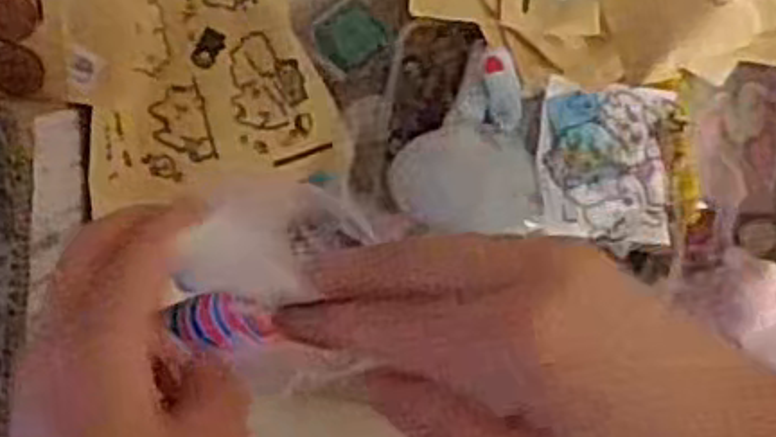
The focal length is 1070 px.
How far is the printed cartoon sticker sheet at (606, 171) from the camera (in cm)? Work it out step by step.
Endpoints: (620, 87), (620, 260)
Real size ≈ 8.0 cm
Apparent size = 260 − 87 = 173 px
Depth = focal length × real size / apparent size = 1070 × 8.0 / 173 = 49.5 cm
